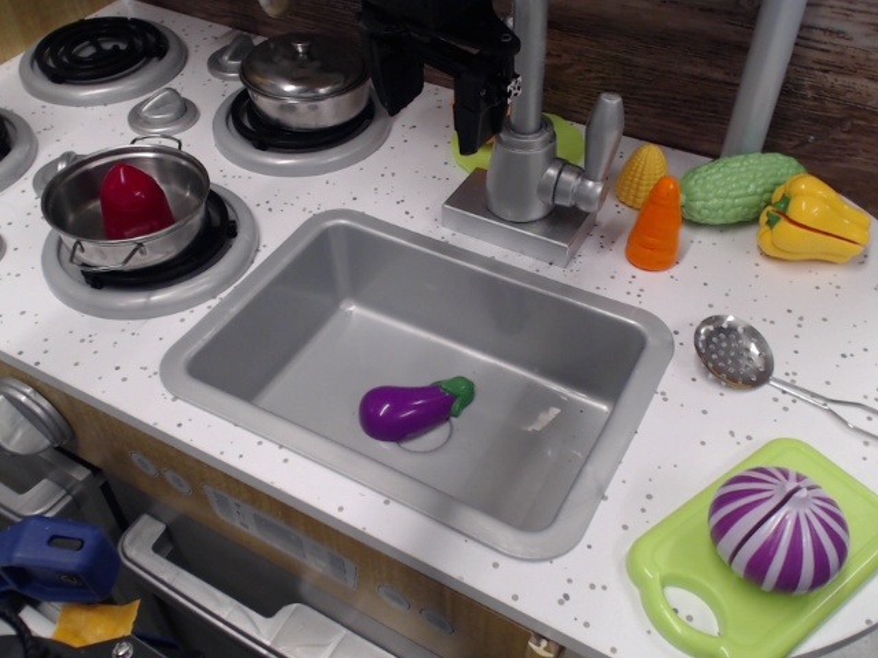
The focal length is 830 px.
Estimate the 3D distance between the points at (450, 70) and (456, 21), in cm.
2.5
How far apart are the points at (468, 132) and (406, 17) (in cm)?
6.1
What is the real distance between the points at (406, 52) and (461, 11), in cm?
4.2
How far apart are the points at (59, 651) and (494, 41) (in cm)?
29.3
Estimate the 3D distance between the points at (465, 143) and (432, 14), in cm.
6.7
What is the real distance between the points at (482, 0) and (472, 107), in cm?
5.1
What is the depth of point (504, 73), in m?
0.381
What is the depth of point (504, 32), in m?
0.377
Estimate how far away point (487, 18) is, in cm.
38.5
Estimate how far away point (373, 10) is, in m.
0.416
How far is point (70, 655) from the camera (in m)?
0.261
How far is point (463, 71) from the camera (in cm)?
39.2
